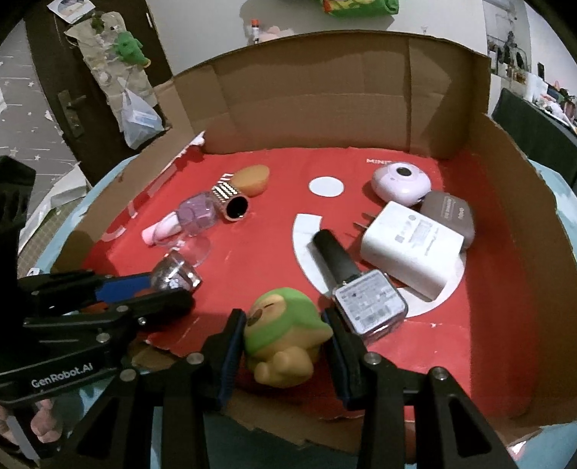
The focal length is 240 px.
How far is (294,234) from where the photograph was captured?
0.175 m

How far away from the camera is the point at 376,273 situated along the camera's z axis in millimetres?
114

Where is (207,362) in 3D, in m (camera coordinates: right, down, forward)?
(-0.029, 0.045, 0.071)

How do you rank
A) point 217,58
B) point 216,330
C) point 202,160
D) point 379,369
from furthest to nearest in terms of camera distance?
point 202,160, point 217,58, point 216,330, point 379,369

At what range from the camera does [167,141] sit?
254mm

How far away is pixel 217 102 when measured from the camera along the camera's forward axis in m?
0.252

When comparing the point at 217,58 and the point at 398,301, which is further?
the point at 217,58

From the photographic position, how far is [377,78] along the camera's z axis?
0.597 ft

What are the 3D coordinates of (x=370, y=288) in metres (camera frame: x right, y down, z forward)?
(0.042, 0.027, 0.111)

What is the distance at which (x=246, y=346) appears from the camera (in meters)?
0.092

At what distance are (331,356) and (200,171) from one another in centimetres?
27.5

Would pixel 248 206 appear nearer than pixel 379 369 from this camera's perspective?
No

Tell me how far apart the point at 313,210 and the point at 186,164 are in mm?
204

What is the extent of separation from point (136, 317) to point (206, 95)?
268 millimetres

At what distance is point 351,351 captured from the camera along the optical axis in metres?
0.079

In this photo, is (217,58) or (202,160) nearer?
(217,58)

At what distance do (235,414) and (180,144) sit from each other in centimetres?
30.8

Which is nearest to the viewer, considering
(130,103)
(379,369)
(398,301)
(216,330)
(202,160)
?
(379,369)

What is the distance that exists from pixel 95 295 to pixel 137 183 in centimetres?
14.5

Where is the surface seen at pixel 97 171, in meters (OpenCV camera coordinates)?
(-0.886, -0.322, 0.794)

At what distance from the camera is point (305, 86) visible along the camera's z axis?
0.214 m

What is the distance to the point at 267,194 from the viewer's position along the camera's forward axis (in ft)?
0.708

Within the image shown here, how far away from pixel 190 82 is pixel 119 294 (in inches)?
10.29
